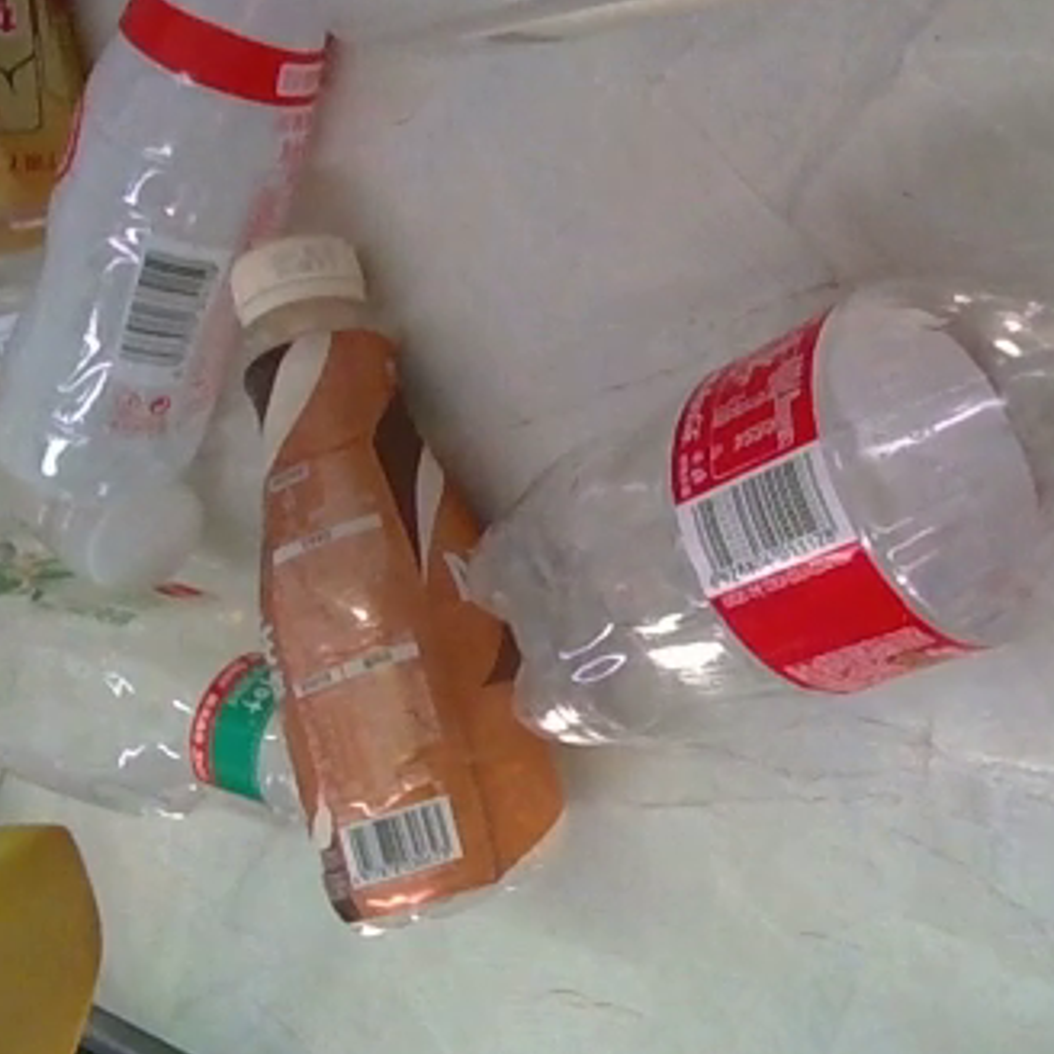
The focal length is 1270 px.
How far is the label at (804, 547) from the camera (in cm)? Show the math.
Real size ~ 5.7 cm
Opposite edges: (729, 364), (863, 687)
Size in pixels = sqrt((863 - 729)**2 + (687 - 364)**2) = 350 px
Distance = focal length * real size / size in pixels = 1270 * 5.7 / 350 = 20.7 cm
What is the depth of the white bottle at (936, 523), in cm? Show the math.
Real size ~ 5.7 cm
Opposite edges: (820, 320), (1004, 641)
Size in pixels = sqrt((1004 - 820)**2 + (641 - 320)**2) = 370 px
Distance = focal length * real size / size in pixels = 1270 * 5.7 / 370 = 19.6 cm
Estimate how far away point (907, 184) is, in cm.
23.3
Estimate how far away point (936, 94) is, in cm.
22.6
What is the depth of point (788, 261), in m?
0.253
